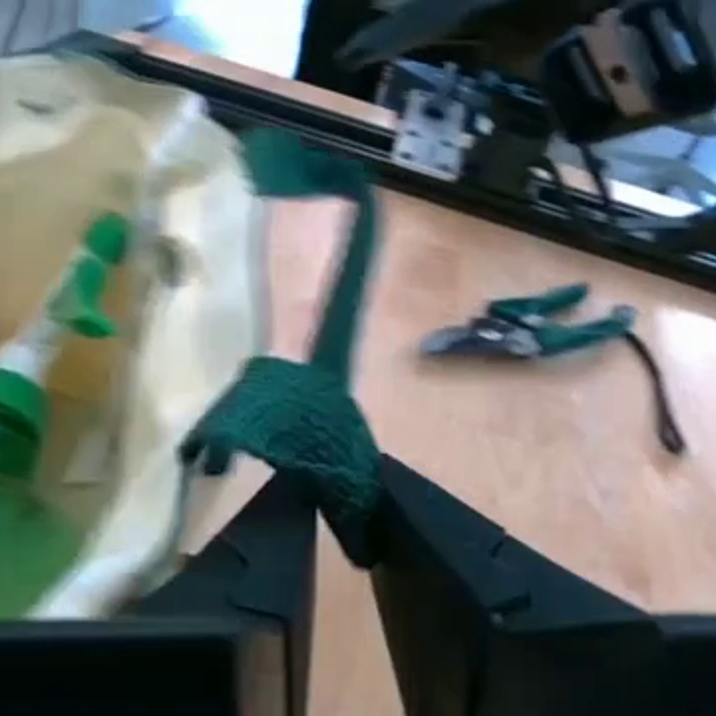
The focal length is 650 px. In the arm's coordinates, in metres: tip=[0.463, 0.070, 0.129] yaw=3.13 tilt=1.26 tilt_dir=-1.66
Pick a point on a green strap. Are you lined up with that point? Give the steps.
Green strap: at (313, 422)
Going straight down, the gripper lands at: (333, 476)
Gap right in the picture ≈ -0.009 m
Gap up in the picture ≈ -0.006 m (as if seen from straight overhead; perspective puts the point's pixel above the landing spot)
Picture right, in the arm's axes = (cos(yaw), sin(yaw)) = (cos(3.13), sin(3.13)) = (-1.000, 0.012)
Picture up, in the arm's axes = (-sin(yaw), cos(yaw)) = (-0.012, -1.000)
Move = gap right * picture right + gap up * picture up = -0.009 * (-1.000, 0.012) + (-0.006) * (-0.012, -1.000) = (0.009, 0.006) m
New position = tip + move = (0.463, 0.070) + (0.009, 0.006) = (0.472, 0.076) m
Length of the move = sqrt(0.009^2 + 0.006^2) = 0.011 m
Lined up (within 0.02 m)? 0.011 < 0.02, so yes
